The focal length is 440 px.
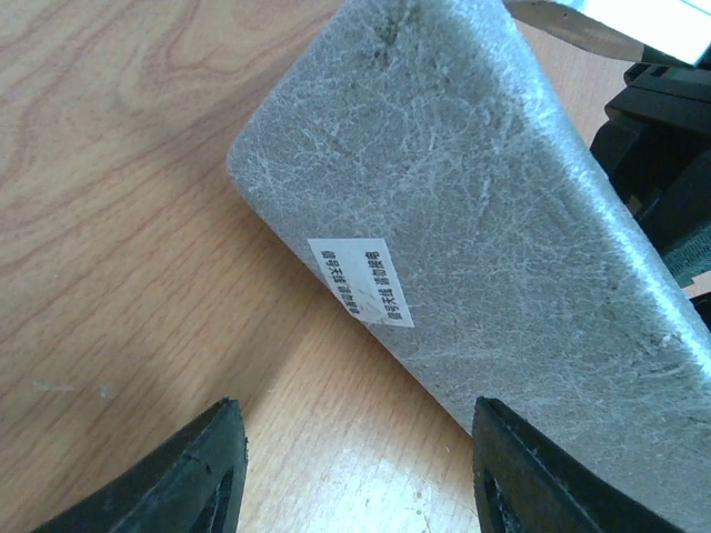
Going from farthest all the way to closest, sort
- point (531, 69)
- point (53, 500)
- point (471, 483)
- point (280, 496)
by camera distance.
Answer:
point (471, 483)
point (280, 496)
point (53, 500)
point (531, 69)

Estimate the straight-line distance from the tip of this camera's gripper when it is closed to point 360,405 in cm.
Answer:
3.8

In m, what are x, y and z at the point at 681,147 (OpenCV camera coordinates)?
(0.095, -0.035, 0.124)

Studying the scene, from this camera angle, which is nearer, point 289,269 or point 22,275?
point 22,275

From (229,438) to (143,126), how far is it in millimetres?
84

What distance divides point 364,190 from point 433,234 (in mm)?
16

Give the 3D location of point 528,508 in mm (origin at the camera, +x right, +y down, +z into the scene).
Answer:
(27, 37, 66)

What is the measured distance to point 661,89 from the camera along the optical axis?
0.428ft

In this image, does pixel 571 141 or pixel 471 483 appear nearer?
pixel 571 141

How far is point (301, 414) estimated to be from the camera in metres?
0.122

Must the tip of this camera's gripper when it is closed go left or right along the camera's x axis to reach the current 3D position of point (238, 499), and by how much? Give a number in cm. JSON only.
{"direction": "left", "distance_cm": 2.5}

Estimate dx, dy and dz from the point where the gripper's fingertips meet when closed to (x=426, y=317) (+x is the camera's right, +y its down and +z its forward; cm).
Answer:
(1.7, -2.3, 1.0)

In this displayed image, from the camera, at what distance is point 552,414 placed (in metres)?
0.111

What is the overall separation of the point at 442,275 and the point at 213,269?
6.2 centimetres

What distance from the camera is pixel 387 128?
0.251 feet

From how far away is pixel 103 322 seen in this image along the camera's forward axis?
0.101 metres

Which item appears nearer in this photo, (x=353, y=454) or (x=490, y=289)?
(x=490, y=289)

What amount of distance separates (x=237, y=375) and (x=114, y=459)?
33 mm

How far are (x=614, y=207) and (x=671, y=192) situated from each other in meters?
0.051

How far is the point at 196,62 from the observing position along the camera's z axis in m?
0.128

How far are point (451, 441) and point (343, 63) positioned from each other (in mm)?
126

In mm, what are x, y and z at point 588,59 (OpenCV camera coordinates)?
(157, -138, 285)

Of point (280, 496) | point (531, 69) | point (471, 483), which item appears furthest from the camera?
point (471, 483)

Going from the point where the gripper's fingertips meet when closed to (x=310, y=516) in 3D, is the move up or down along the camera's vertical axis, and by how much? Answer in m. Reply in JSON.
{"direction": "down", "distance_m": 0.032}

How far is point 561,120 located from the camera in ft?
0.228

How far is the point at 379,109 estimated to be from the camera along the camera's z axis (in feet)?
0.245

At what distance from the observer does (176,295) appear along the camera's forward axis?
0.364ft
